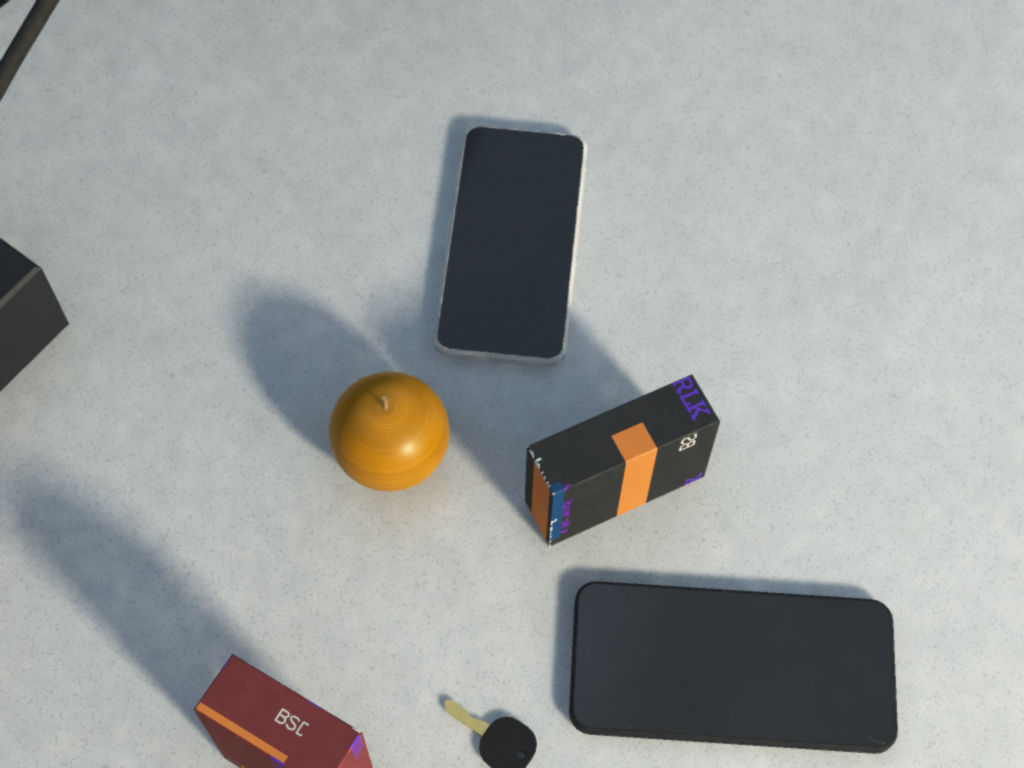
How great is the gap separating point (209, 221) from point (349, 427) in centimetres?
17.9

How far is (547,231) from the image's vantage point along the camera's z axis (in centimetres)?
88.0

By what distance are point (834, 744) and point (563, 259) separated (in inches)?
11.42

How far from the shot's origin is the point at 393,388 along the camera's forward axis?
0.786 m

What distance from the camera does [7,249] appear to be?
2.656ft

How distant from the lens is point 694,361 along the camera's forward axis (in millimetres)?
855

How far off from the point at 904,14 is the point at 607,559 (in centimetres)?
38.9

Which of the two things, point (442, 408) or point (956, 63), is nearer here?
point (442, 408)

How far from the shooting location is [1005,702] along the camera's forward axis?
2.542ft

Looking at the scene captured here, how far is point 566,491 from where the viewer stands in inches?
29.53

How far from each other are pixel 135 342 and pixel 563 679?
0.948ft

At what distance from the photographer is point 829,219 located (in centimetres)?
89.5

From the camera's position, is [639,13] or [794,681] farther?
[639,13]

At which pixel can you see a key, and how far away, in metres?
[498, 738], 0.762 metres

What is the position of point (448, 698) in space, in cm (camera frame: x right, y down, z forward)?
(-3.0, 15.0, 77.3)

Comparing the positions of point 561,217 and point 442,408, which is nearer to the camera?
point 442,408

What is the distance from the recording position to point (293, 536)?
0.809 meters

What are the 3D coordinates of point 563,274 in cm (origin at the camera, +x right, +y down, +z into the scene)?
(2.8, -5.9, 86.8)
